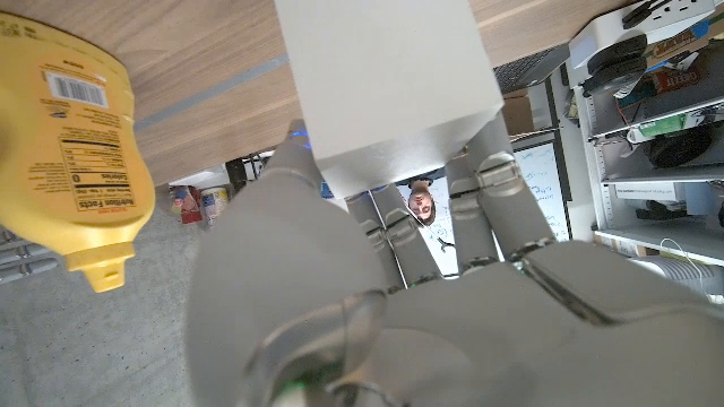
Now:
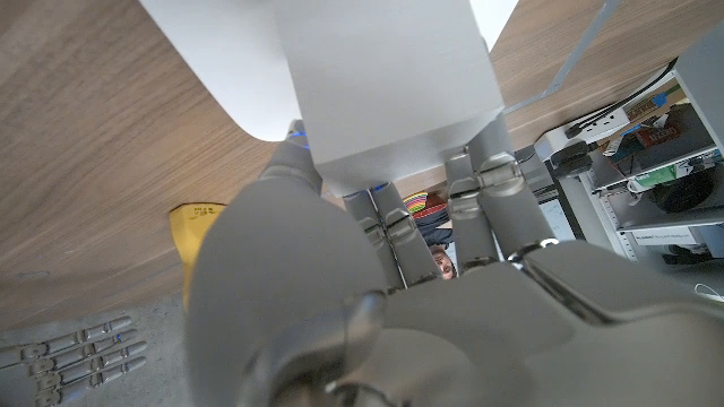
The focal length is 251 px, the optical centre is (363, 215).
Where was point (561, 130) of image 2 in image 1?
[618, 16]
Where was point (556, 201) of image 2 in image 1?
[550, 145]
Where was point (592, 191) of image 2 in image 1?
[588, 138]
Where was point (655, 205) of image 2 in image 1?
[647, 158]
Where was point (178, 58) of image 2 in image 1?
out of view
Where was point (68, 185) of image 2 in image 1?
out of view
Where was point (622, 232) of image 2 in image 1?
[606, 184]
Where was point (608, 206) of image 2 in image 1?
[600, 155]
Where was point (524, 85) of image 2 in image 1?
out of view
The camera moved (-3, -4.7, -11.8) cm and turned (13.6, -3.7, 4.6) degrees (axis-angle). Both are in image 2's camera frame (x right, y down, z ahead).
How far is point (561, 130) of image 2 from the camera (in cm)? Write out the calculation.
In image 1: (618, 16)
Lens distortion: small, but non-square pixels can throw off triangulation
Depth by eye ~ 52.2 cm
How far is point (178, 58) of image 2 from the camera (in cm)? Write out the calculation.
In image 1: out of view, so can't triangulate
Depth by eye ~ 15.1 cm
